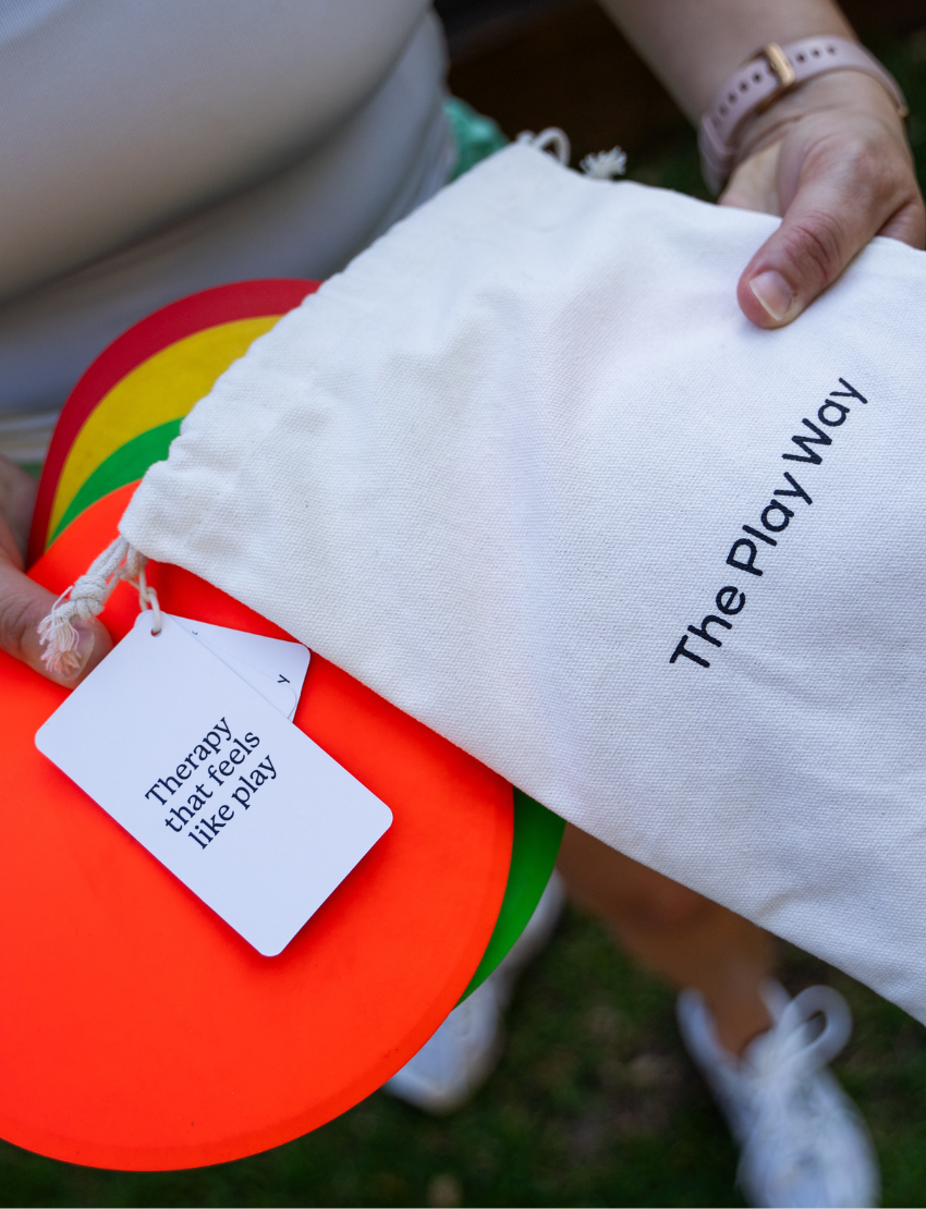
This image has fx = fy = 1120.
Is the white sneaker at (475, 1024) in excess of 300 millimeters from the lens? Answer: Yes
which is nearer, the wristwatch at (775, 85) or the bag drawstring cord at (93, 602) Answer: The bag drawstring cord
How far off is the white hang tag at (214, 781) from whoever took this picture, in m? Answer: Around 0.299 meters
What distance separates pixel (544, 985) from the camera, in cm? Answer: Around 59.4 centimeters
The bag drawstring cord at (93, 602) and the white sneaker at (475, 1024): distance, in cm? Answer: Around 34.9 centimeters
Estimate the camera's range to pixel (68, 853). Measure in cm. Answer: Around 29.9 centimeters
